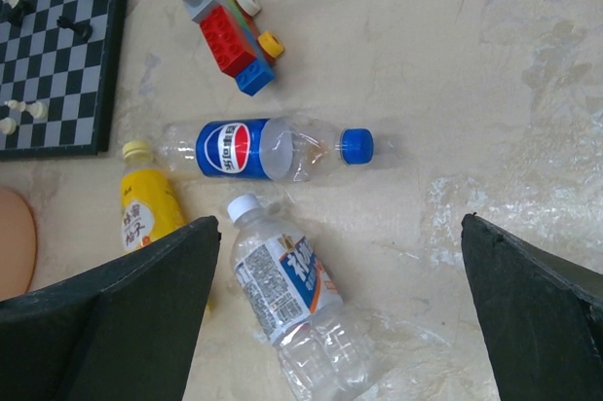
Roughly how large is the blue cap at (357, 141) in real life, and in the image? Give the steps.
Real size ~ 2.9 cm
Edges: (357, 128), (357, 164)
Size in the image = 164 - 128 = 36 px
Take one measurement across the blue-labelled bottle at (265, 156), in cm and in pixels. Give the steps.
Real size ~ 5.4 cm
Edges: (265, 119), (265, 178)
Size in the image = 178 - 119 = 59 px
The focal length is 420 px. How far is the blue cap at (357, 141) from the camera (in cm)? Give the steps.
Distance = focal length * real size / size in the image = 420 * 2.9 / 36 = 33.8 cm
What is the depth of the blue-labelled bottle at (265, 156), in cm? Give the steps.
Distance = focal length * real size / size in the image = 420 * 5.4 / 59 = 38.4 cm
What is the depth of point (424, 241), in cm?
35.6
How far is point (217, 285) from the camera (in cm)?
44.6
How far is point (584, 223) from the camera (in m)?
0.31
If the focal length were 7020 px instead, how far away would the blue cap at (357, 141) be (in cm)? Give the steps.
Distance = focal length * real size / size in the image = 7020 * 2.9 / 36 = 565.5 cm
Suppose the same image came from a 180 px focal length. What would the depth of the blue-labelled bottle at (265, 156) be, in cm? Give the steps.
Distance = focal length * real size / size in the image = 180 * 5.4 / 59 = 16.5 cm
